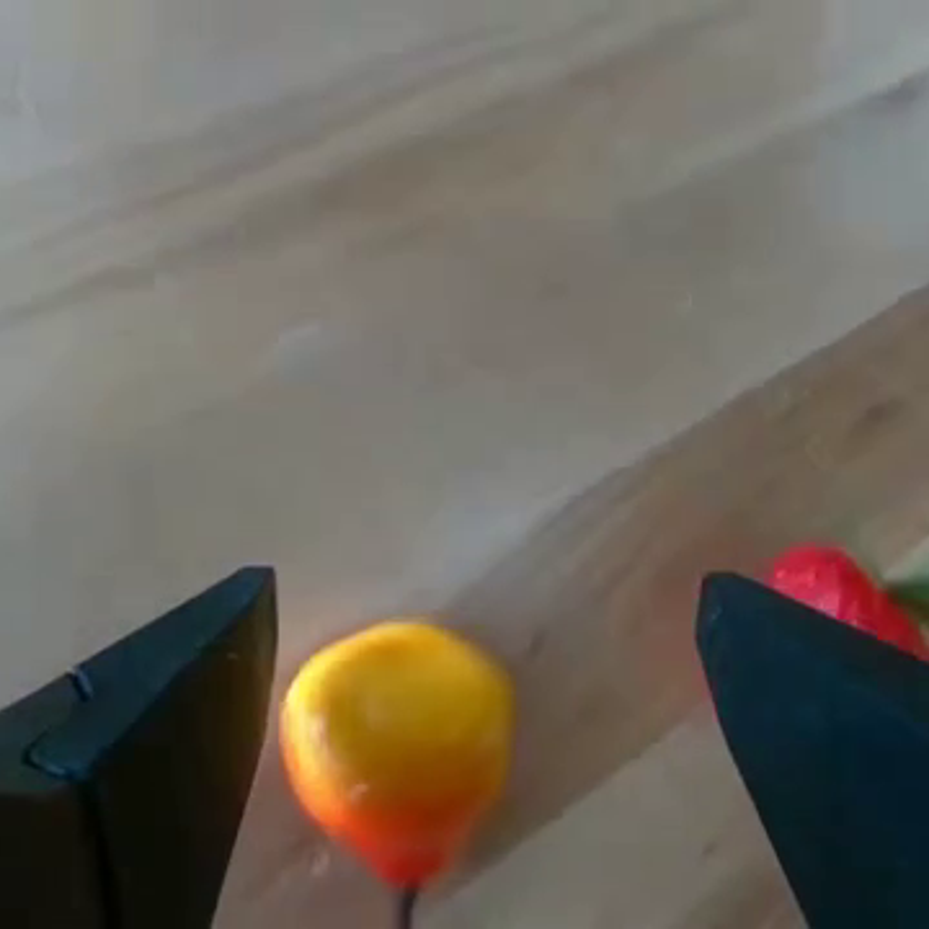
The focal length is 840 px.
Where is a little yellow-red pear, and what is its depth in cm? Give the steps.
Position in the image: (398, 695)
Endpoints: (302, 667), (487, 806)
Span in the image = sqrt((487 - 302)**2 + (806 - 667)**2) = 231 px
Physical span ~ 3.3 cm
Distance = focal length * physical span / span in the image = 840 * 3.3 / 231 = 12.0 cm
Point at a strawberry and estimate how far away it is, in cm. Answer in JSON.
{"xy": [819, 576], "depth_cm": 13.6}
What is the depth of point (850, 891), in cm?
7.5
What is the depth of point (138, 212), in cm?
13.3
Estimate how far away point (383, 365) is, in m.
0.141
